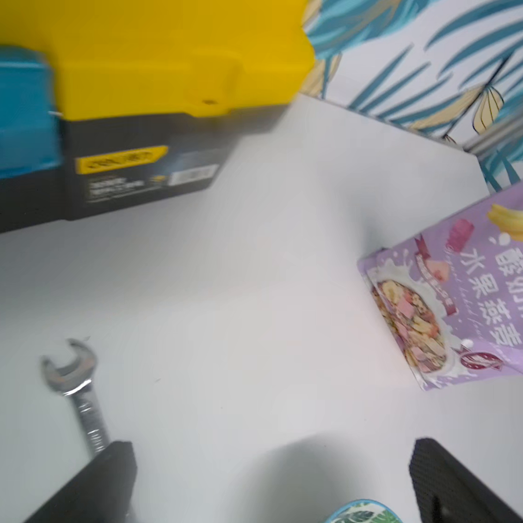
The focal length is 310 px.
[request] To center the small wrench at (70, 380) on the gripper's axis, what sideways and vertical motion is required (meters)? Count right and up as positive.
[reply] -0.135, -0.064
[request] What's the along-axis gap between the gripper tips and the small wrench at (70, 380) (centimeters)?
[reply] 9.3
